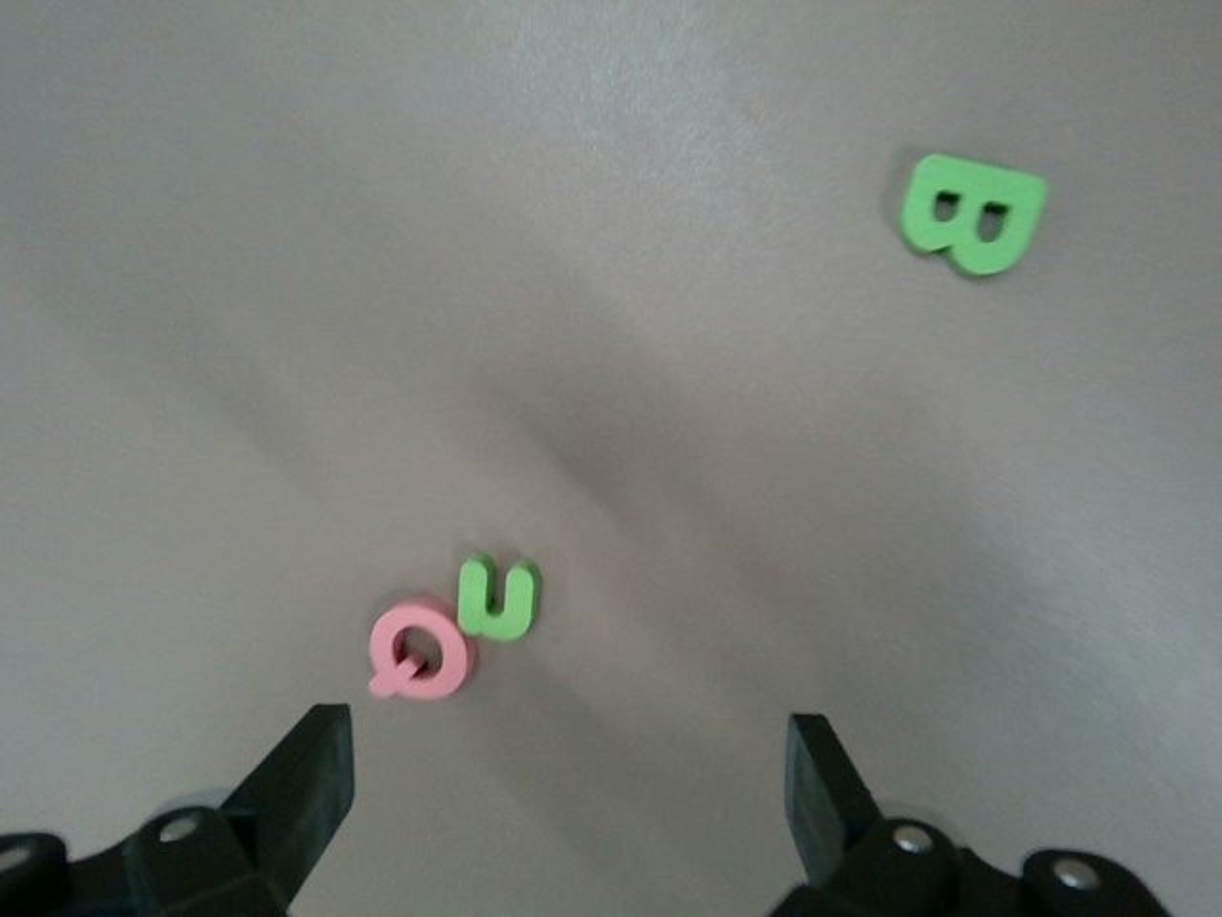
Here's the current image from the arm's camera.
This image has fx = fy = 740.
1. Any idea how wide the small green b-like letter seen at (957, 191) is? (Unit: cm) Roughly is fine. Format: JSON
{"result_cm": 3}
